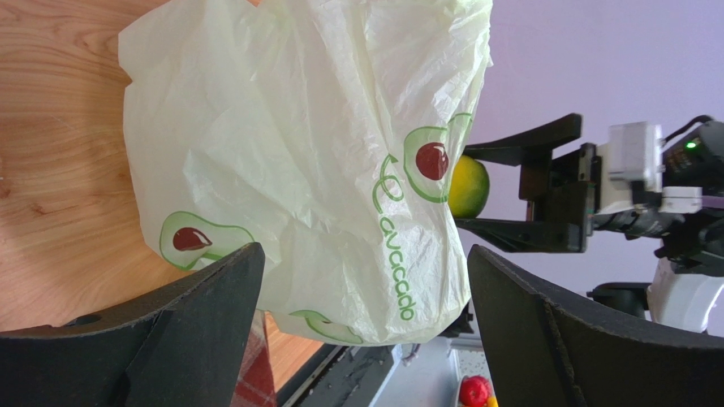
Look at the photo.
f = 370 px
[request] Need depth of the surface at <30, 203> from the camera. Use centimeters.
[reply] 23.6 centimeters.
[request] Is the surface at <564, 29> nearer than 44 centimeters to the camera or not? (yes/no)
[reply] No.
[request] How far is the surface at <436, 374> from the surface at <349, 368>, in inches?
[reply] 17.5 inches.
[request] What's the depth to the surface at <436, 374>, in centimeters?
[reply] 91.4 centimeters.
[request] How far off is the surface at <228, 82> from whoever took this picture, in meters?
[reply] 0.193 meters.
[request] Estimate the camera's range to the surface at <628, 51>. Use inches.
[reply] 26.8 inches.
